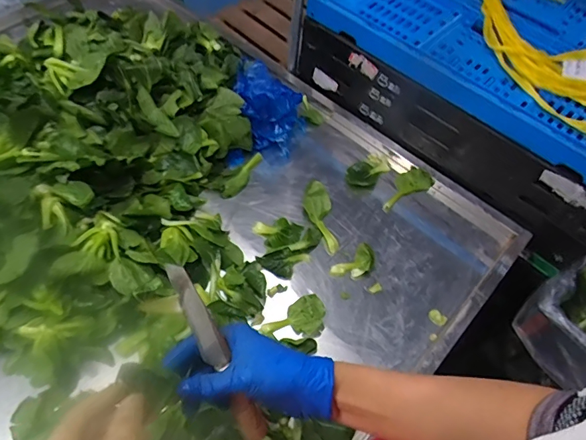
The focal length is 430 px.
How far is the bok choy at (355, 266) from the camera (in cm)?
65.0
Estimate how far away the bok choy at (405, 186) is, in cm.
73.6
